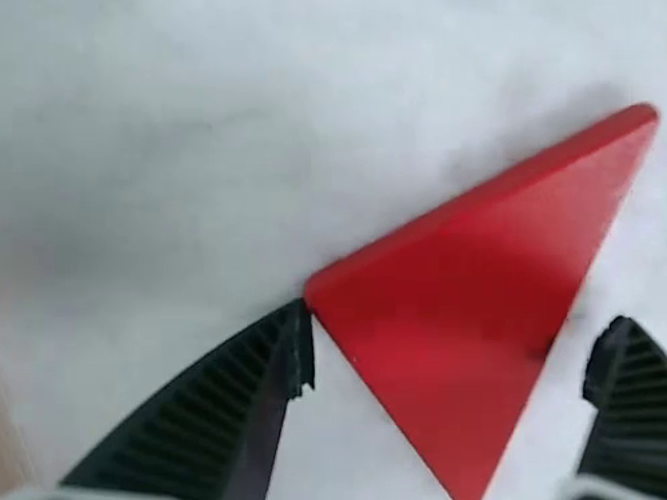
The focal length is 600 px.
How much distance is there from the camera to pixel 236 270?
126 mm

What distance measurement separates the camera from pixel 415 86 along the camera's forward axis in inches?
4.17

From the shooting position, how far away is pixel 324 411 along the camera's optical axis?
5.63 inches

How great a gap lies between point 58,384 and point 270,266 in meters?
0.06

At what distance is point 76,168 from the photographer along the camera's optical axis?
11.8 centimetres

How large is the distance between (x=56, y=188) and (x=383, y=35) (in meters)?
0.07

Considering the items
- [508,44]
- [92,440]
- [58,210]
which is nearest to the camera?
[508,44]

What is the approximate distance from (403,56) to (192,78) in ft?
0.12

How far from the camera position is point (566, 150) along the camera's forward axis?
0.11 m

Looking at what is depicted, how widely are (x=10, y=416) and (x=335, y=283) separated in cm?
9.0

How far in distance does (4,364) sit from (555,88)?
0.13 meters

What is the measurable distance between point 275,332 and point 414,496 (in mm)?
67

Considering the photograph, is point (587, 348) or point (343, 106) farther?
point (587, 348)

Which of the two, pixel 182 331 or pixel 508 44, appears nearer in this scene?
pixel 508 44

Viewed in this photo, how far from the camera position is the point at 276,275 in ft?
0.41

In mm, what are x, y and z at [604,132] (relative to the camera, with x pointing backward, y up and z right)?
(-105, 20, 47)

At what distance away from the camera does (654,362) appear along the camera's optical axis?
103 mm

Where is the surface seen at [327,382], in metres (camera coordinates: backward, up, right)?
(-0.138, -0.030, -0.001)

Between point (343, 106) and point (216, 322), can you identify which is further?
point (216, 322)

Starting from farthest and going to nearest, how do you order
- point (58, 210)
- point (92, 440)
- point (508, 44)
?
point (92, 440), point (58, 210), point (508, 44)

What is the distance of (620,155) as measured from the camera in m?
0.10

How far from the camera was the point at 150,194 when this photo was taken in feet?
0.39

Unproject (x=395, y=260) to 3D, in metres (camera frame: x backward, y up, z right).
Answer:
(-0.117, -0.002, 0.012)
